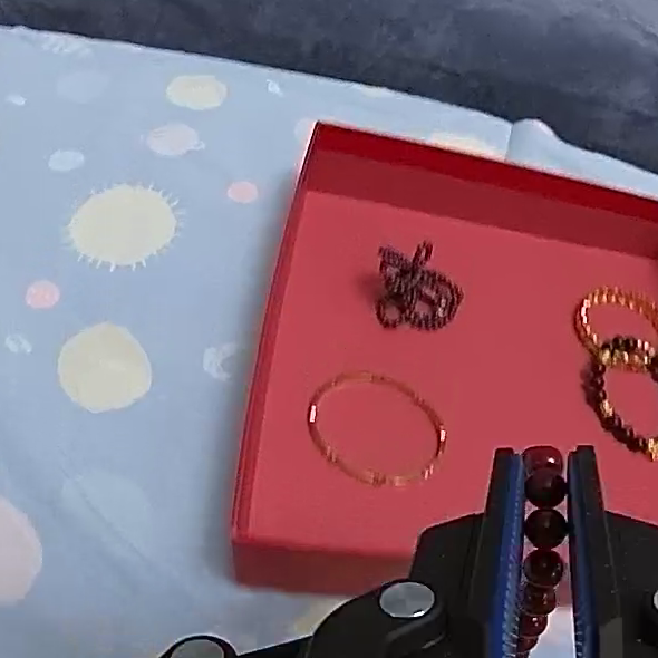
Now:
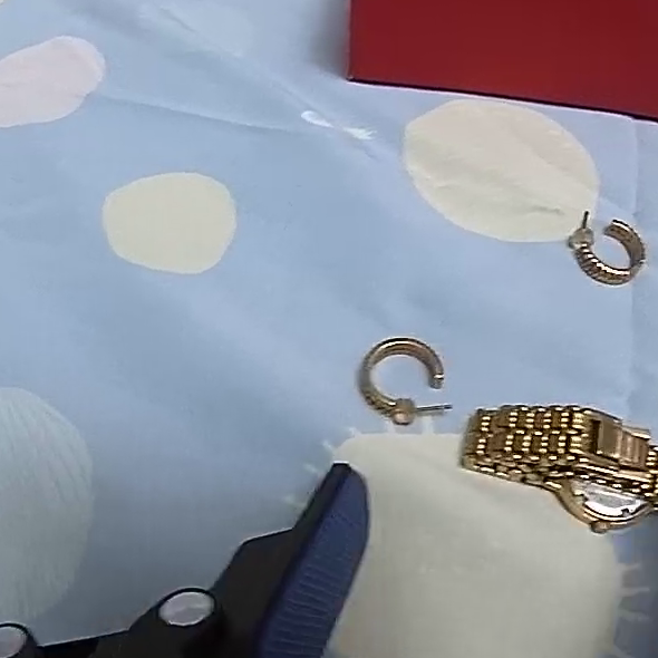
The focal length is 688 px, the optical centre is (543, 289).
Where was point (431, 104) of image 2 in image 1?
[300, 610]
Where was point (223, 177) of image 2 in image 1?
out of view
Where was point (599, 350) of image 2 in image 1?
out of view
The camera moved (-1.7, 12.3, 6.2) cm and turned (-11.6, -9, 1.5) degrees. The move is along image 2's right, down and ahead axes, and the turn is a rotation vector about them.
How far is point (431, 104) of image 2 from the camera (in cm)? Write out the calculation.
Same point in image 1: (300, 610)
Lens distortion: too large to triangulate
Depth ≈ 18.7 cm
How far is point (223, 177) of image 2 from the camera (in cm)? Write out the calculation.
Same point in image 1: out of view, so can't triangulate
Depth ≈ 15.6 cm
